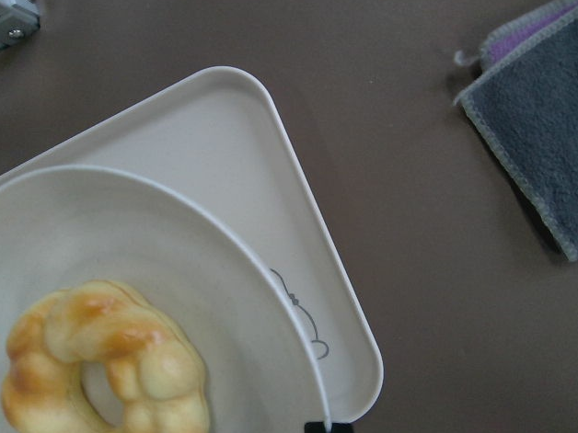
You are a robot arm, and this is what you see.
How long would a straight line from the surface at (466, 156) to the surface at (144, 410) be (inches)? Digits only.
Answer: 8.1
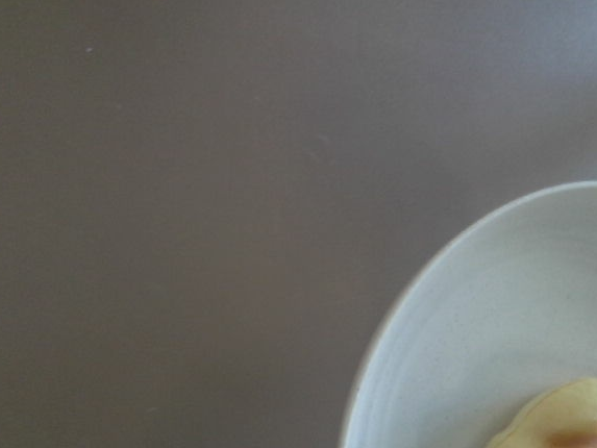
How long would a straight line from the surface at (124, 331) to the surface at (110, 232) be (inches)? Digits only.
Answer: 1.5
